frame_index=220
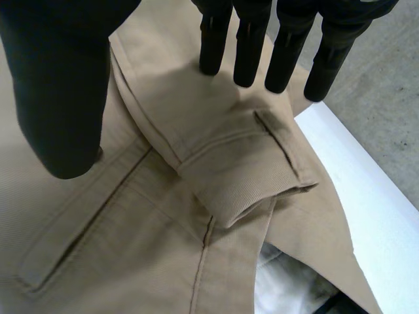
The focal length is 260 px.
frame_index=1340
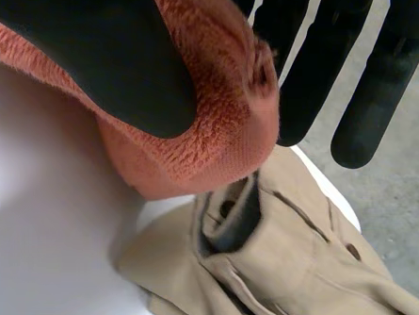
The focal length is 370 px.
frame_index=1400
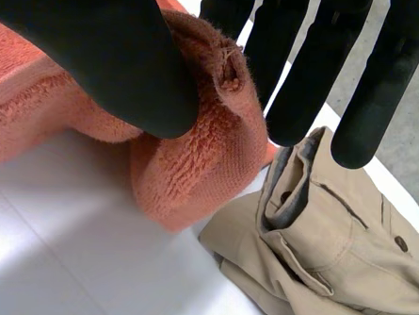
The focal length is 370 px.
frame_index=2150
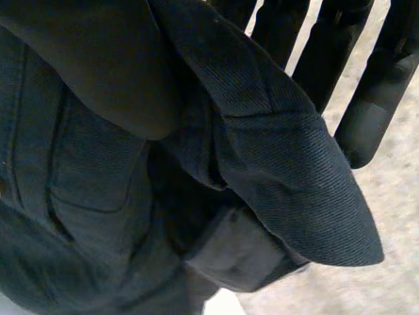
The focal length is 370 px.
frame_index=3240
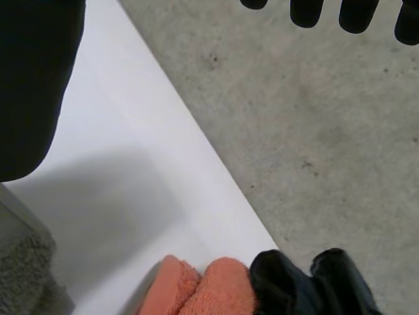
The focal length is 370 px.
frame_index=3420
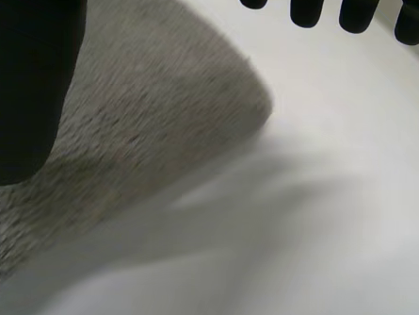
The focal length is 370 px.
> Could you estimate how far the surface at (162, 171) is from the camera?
about 0.204 m
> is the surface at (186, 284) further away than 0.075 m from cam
yes
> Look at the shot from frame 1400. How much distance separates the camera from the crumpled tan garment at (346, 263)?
about 0.225 m
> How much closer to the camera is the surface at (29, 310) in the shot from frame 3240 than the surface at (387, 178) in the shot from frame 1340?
0.386 m
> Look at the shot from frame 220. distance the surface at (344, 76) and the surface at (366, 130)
about 0.157 m
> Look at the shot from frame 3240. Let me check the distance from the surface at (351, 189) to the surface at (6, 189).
about 0.426 m
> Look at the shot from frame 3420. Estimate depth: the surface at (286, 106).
about 0.303 m
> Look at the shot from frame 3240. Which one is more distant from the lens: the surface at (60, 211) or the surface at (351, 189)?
the surface at (351, 189)
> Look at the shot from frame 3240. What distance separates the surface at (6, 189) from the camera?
about 0.247 m
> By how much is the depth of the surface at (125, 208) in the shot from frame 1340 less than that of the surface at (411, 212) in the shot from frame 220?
0.322 m
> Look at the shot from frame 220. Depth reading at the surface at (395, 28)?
about 0.621 m
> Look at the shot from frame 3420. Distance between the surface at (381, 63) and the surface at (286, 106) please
about 0.263 m
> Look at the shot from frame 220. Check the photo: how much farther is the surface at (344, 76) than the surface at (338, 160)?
about 0.231 m
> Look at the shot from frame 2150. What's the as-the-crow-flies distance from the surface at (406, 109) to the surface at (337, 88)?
about 0.124 m
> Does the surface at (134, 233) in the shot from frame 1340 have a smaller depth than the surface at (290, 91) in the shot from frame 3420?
yes
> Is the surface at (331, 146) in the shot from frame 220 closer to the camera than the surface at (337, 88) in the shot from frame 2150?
yes
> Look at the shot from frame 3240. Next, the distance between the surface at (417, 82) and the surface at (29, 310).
about 0.476 m
